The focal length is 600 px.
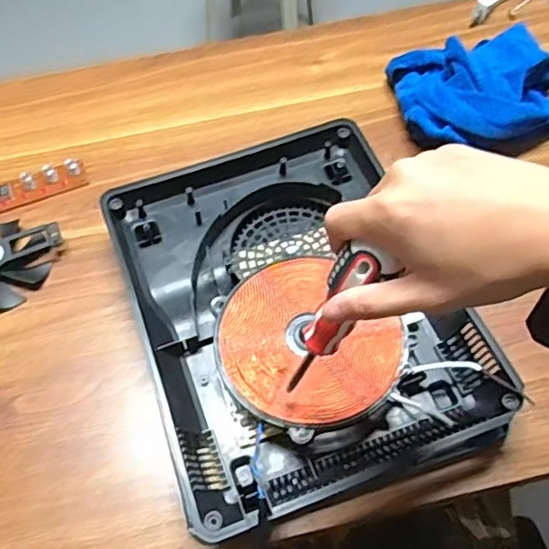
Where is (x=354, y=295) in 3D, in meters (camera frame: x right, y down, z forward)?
(0.043, 0.011, 0.325)

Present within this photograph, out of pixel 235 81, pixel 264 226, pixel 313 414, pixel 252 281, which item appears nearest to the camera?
pixel 313 414

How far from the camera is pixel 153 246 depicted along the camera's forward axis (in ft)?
1.922

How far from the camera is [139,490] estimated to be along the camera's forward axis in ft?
1.634

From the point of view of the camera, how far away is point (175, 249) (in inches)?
22.98

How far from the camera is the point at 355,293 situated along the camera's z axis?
1.067ft

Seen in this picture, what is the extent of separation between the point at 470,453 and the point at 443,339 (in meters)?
0.099

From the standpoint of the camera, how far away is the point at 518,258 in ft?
0.932

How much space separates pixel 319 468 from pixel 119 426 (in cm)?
17.8

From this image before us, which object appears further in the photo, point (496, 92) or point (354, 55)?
point (354, 55)

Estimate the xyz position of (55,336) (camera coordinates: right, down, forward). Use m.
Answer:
(-0.212, 0.060, 0.577)

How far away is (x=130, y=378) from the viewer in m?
0.546

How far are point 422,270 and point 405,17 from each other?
651 mm

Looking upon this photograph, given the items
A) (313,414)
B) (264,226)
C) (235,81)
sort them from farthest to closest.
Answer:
(235,81) → (264,226) → (313,414)

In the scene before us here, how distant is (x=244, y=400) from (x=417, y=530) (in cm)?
32.3

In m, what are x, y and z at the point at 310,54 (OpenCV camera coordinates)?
(0.046, -0.280, 0.769)

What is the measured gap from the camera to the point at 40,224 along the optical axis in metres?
0.640

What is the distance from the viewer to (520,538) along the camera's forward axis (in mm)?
718

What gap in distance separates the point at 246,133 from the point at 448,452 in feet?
1.350

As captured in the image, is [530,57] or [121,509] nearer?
[121,509]

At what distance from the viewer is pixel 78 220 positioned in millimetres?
640

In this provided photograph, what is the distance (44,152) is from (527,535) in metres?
0.729

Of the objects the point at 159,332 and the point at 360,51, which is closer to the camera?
the point at 159,332
